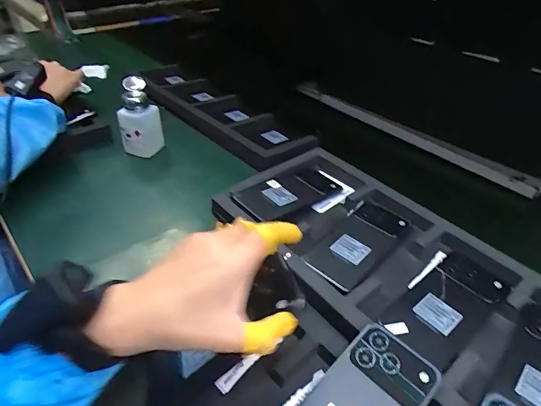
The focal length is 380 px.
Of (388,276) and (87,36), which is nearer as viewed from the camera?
(388,276)

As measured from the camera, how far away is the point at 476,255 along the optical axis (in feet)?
1.538

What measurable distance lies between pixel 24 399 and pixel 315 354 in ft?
0.786

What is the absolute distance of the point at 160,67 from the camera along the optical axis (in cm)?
91.8

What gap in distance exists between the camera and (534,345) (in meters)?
0.385

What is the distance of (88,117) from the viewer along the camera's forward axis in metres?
0.676

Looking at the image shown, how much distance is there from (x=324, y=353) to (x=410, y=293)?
0.430ft

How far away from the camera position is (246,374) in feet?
1.163

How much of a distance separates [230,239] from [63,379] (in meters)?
0.154

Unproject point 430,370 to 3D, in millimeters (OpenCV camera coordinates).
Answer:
(139, 145, 329)

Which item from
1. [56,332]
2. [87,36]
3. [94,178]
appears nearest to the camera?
[56,332]

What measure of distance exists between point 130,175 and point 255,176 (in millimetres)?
207

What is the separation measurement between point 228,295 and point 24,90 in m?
0.522

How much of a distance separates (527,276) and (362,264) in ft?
0.614

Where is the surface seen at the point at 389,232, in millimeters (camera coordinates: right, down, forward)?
(158, 40, 503)

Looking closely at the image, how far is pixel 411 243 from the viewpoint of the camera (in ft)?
1.600

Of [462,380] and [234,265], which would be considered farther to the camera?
[462,380]

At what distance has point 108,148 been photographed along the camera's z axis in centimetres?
65.7

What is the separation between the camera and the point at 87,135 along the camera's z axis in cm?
67.7

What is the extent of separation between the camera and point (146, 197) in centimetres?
61.8

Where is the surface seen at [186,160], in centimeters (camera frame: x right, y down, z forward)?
(-14.7, -7.4, 65.6)

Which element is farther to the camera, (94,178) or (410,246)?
(94,178)

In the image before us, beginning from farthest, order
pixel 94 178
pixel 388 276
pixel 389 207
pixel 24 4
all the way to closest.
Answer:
pixel 24 4
pixel 94 178
pixel 389 207
pixel 388 276
